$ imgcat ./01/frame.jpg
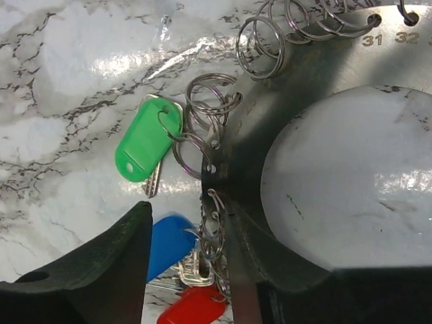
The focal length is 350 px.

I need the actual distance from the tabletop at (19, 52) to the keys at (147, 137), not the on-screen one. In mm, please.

Roughly 86 millimeters in a straight line.

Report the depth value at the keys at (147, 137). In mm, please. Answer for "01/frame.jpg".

Around 169 millimeters.

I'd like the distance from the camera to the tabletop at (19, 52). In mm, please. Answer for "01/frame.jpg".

183 millimeters or so.

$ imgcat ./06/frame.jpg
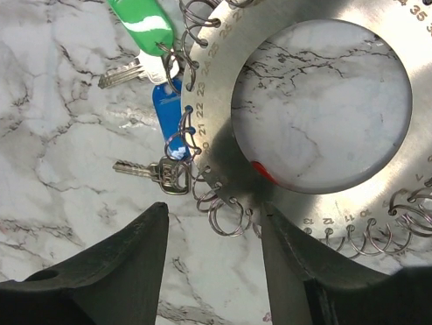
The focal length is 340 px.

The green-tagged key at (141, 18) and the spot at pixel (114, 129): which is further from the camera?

It would be the spot at pixel (114, 129).

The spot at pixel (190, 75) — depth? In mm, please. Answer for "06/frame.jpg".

Estimated at 177 millimeters.

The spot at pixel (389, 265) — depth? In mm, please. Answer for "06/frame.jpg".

The spot at pixel (389, 265) sits about 190 millimeters away.

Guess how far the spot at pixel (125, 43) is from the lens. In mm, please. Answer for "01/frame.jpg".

It's about 163 millimeters away.

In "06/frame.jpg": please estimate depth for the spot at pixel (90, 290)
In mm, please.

About 65 millimeters from the camera.

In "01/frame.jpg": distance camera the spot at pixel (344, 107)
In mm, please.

It's 142 millimeters away.

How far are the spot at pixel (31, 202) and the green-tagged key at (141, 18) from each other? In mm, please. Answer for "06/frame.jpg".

About 164 millimeters.

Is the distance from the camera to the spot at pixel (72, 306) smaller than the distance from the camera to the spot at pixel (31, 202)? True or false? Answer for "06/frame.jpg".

true

